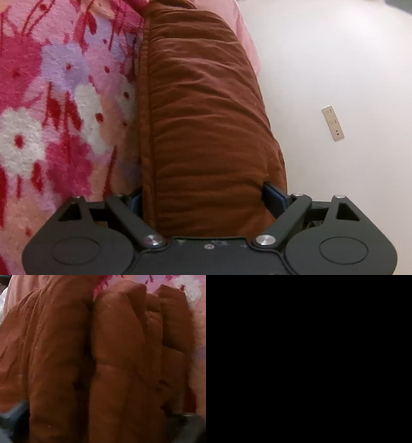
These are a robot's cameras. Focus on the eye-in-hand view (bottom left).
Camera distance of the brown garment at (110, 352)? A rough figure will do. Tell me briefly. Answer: The depth of the brown garment at (110, 352) is 10 cm.
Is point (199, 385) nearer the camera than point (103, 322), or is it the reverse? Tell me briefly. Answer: Measured from the camera, the closer of point (199, 385) and point (103, 322) is point (103, 322).
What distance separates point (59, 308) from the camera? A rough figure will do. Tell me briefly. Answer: From where the picture was taken, point (59, 308) is about 11 cm away.
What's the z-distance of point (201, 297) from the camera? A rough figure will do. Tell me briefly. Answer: The distance from the camera to point (201, 297) is 16 cm.
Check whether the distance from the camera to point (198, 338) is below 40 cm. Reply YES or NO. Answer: YES
